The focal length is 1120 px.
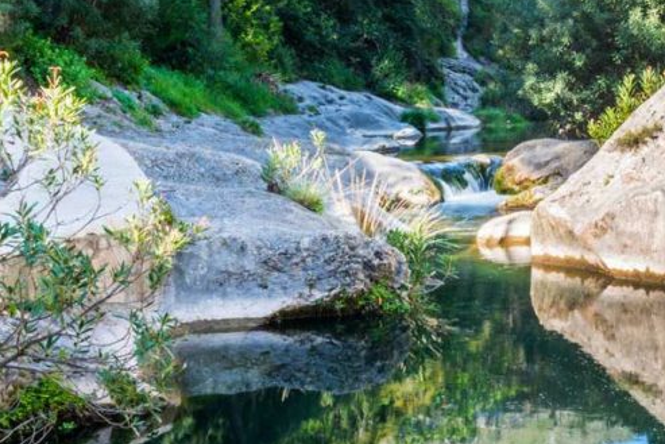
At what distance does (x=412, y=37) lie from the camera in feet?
104

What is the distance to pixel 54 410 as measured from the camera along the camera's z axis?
6492 millimetres

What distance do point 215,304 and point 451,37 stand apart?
2750cm

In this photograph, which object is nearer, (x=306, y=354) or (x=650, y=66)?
(x=306, y=354)

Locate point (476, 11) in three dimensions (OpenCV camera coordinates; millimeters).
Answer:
(5032, -7327, 38592)

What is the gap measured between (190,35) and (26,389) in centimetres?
1558

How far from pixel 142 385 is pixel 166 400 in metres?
0.50

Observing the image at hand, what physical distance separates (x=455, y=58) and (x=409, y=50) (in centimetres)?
384

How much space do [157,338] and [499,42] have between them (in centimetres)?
1531

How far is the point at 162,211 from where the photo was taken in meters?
6.98

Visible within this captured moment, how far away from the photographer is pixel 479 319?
10150mm

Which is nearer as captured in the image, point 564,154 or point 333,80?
point 564,154

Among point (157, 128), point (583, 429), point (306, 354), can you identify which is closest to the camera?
point (583, 429)

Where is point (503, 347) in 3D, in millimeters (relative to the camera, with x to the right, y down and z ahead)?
(1403, 1021, 9240)

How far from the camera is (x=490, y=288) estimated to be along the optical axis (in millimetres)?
11446

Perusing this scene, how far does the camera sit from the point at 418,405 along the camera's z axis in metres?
7.74

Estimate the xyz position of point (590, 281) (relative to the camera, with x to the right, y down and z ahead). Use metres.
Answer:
(2.64, 0.61, 11.48)

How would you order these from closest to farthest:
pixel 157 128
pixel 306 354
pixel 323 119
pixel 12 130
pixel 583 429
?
pixel 12 130 < pixel 583 429 < pixel 306 354 < pixel 157 128 < pixel 323 119

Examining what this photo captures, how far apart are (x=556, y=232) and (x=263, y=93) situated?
1092cm

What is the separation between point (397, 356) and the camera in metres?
8.91

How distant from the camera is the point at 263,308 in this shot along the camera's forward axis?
30.5ft

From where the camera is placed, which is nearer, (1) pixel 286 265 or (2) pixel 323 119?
(1) pixel 286 265

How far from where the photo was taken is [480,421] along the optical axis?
7471 millimetres
